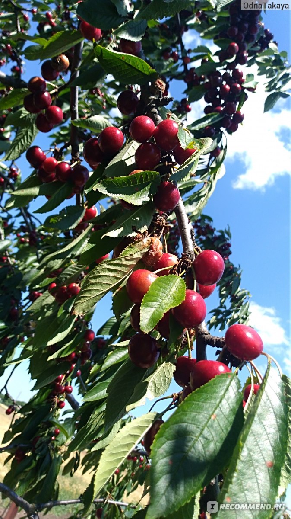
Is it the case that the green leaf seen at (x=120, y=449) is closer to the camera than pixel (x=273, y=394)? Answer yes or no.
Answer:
no
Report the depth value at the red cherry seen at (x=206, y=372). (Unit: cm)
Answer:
23.0 centimeters
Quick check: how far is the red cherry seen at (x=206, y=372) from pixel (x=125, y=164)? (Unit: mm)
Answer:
170 millimeters
